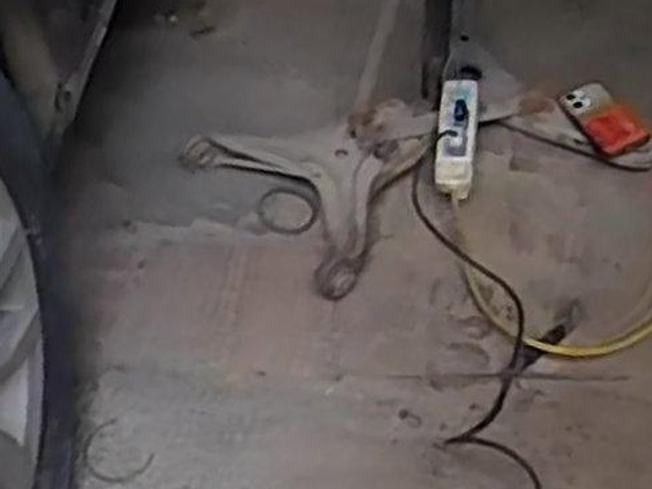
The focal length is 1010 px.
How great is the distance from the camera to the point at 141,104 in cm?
157.4

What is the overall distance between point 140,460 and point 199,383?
4.81 inches

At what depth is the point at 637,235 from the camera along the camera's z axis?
4.519ft

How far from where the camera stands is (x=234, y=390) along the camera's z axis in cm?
122.2

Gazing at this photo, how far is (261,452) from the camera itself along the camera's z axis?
3.798 feet

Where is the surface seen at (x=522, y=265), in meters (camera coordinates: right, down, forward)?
(0.263, 0.028, 1.342)

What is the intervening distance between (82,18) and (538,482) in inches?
28.20

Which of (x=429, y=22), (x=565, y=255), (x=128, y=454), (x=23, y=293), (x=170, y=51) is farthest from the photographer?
(x=170, y=51)

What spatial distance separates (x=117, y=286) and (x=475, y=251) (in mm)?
476

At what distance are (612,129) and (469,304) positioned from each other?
0.35 m

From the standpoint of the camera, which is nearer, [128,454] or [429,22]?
[128,454]

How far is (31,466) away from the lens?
3.232 feet

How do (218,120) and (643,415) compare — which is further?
(218,120)

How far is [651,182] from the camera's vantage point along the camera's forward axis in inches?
55.87

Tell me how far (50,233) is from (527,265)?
62.7 centimetres

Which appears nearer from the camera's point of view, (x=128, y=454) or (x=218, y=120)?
(x=128, y=454)

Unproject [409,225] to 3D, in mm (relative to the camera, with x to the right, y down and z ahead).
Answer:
(119, -28, 1435)

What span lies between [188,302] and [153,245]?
11.1 cm

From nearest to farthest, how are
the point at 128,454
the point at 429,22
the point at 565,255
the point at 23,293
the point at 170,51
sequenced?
the point at 23,293 < the point at 128,454 < the point at 565,255 < the point at 429,22 < the point at 170,51

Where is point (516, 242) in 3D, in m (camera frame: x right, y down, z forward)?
(0.258, -0.003, 1.352)

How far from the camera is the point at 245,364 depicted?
1.24 m

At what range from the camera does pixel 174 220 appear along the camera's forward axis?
1430 millimetres

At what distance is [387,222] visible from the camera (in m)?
1.44
